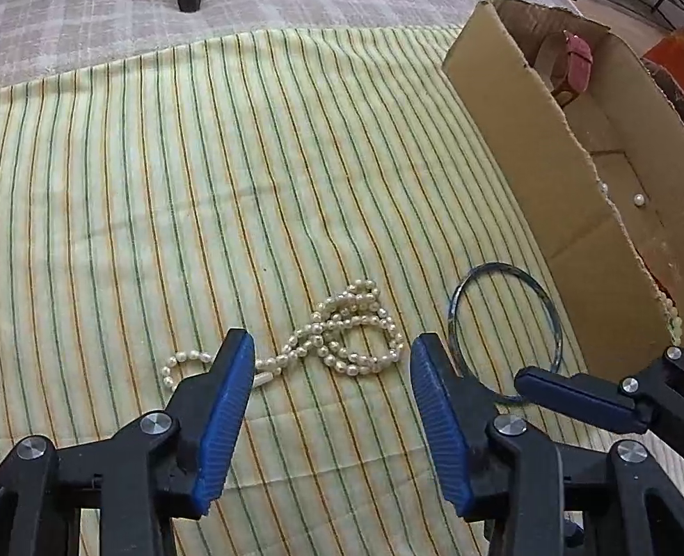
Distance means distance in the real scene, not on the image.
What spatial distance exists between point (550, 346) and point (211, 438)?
0.591 ft

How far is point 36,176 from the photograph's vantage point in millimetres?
154

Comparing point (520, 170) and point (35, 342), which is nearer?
point (35, 342)

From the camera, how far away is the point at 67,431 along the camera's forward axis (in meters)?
0.127

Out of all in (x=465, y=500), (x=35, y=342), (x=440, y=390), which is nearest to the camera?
(x=465, y=500)

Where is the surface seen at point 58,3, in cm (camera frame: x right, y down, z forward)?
(-18.9, -17.6, 19.4)

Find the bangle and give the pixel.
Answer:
(505, 327)

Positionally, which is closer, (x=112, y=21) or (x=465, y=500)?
(x=465, y=500)

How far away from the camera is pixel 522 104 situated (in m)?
0.200

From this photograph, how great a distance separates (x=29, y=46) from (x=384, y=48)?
0.746 feet

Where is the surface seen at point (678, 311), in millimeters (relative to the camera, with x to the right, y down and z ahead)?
(241, 31, 239)

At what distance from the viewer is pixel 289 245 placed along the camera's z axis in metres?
0.181

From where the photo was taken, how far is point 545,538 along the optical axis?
0.170 feet

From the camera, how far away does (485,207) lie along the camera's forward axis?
0.722ft

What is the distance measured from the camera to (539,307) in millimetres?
208

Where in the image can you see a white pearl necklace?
(327,339)

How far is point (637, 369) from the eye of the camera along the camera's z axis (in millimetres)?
171

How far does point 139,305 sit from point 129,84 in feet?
0.392

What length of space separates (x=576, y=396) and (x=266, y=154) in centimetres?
17.2
